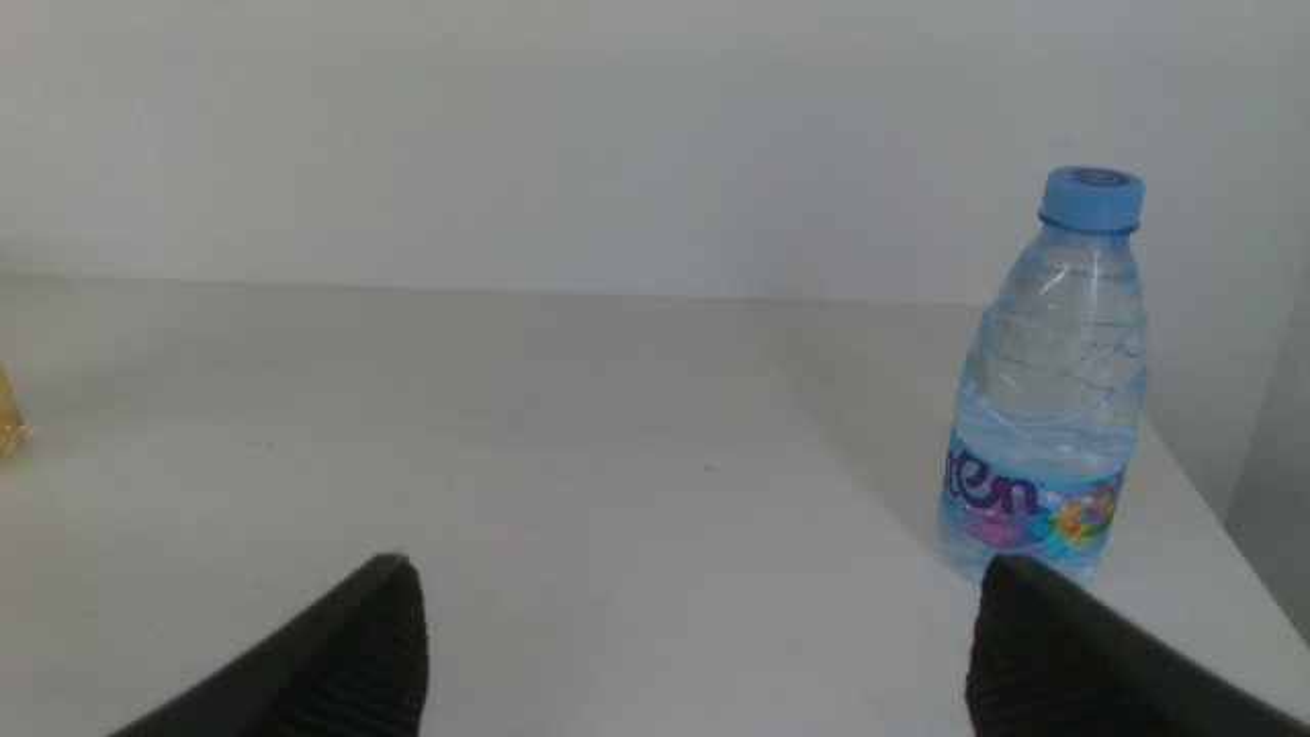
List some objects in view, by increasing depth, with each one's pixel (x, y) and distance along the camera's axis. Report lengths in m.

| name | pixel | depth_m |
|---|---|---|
| clear plastic water bottle | [1053, 385] | 0.327 |
| yellow object | [13, 432] | 0.473 |

